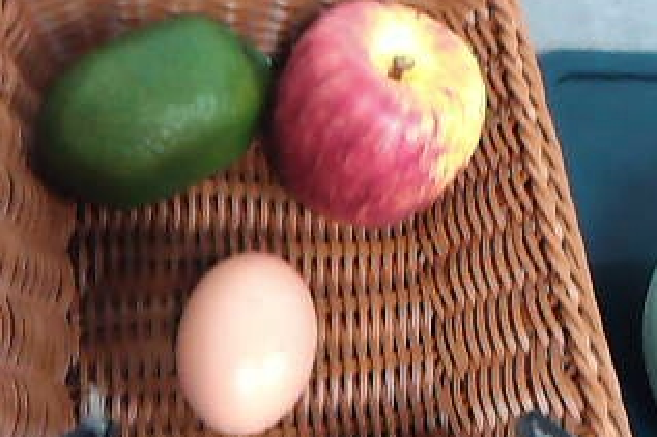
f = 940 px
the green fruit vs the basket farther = The basket
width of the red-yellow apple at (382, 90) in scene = 0.067 m
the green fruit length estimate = 0.080 m
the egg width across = 0.043 m
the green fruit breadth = 0.050 m
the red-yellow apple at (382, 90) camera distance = 0.292 m
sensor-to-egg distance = 0.284 m
